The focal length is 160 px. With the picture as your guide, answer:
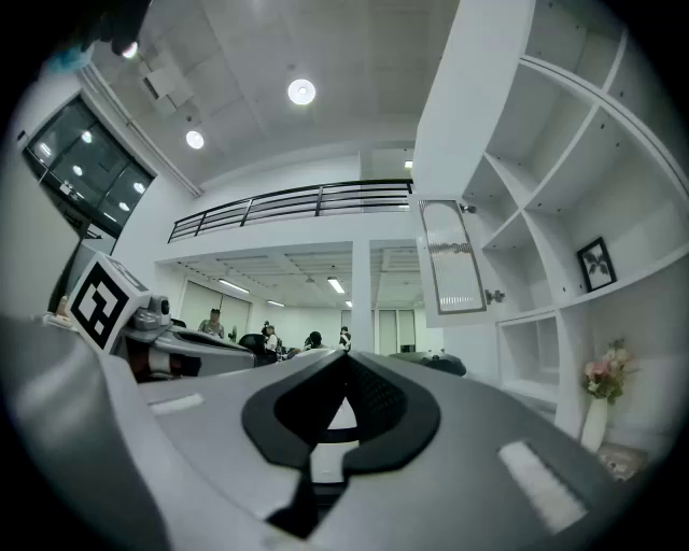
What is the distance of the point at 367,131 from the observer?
2.757 metres

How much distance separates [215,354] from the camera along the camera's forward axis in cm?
11.4

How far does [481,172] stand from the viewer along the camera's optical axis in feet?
1.767

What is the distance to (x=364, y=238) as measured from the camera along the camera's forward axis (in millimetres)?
1991

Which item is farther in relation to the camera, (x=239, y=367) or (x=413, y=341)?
(x=413, y=341)

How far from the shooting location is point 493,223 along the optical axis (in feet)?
2.040

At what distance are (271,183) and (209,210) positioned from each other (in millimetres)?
1619

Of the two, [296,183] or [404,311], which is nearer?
[296,183]

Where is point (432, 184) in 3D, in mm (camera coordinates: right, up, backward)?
(976, 1010, -1590)

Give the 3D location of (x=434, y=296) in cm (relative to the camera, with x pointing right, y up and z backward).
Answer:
(33.3, -8.9, -56.8)

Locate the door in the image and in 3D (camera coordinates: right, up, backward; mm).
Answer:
(450, 258), at (431, 59, -606)

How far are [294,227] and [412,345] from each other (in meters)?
5.959

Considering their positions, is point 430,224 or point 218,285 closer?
point 430,224

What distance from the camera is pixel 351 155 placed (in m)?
3.125

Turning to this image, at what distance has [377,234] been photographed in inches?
78.06

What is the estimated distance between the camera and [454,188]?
1125 mm

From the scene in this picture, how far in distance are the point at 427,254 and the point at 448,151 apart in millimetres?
1226

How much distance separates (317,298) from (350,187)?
11.574ft
